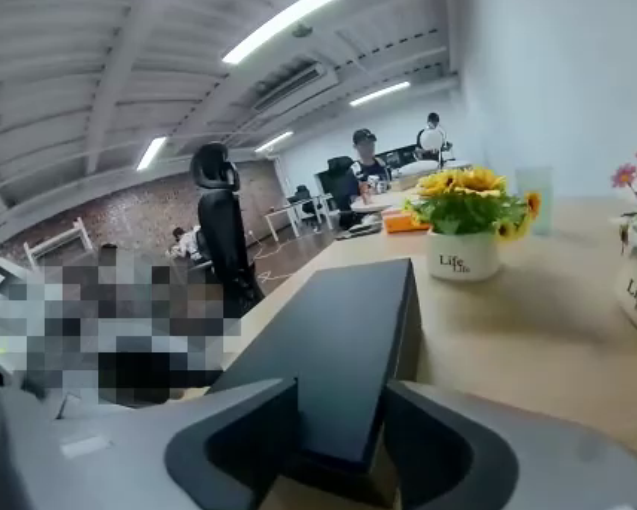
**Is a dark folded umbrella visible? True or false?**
False

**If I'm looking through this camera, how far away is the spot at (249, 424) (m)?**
0.063m

